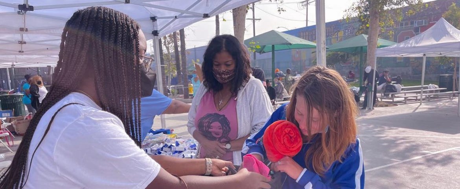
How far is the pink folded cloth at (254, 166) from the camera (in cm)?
152.8
